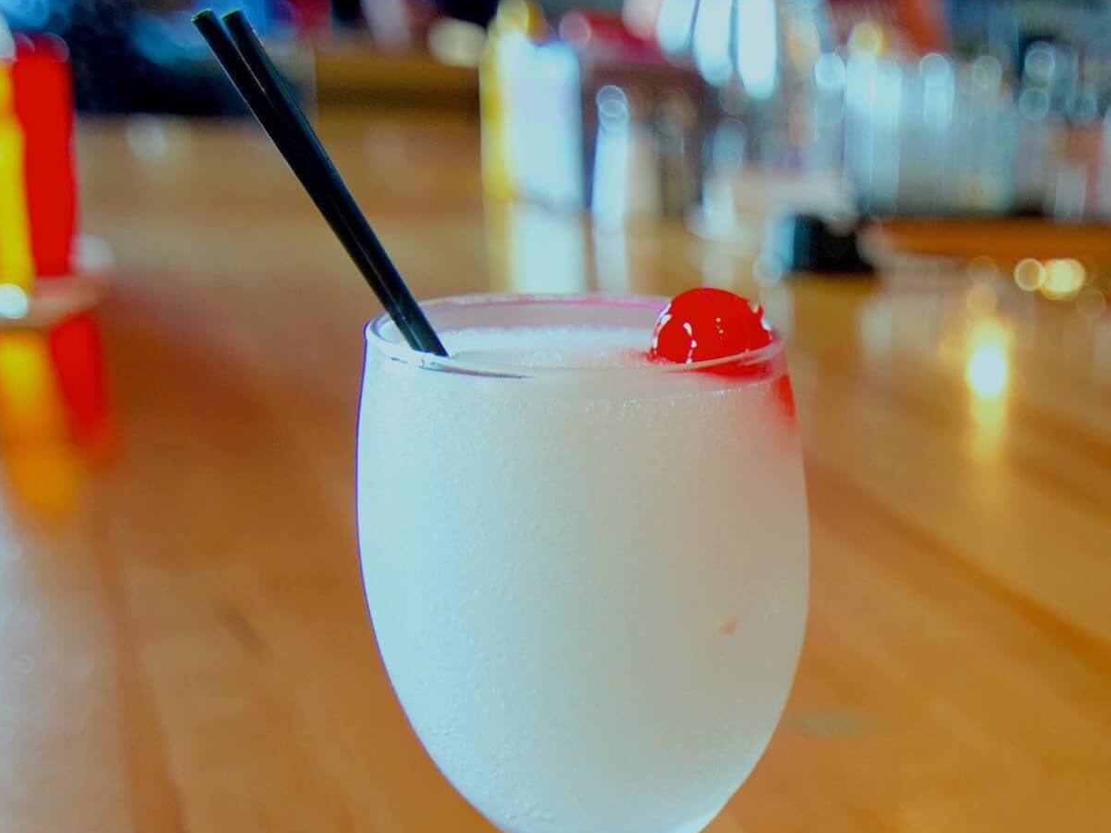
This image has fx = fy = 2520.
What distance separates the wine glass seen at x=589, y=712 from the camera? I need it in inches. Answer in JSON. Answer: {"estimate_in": 17.6}
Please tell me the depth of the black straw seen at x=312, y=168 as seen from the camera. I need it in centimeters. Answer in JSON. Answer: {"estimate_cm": 45.4}
